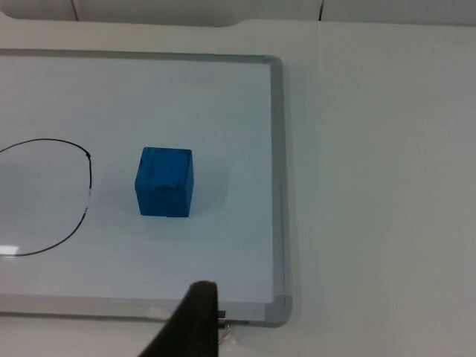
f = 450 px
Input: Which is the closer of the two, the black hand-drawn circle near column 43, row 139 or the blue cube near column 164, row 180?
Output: The blue cube.
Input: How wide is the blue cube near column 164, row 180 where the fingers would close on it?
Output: 5.8 centimeters.
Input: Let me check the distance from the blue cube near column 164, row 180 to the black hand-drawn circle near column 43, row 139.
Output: 19.9 centimeters.
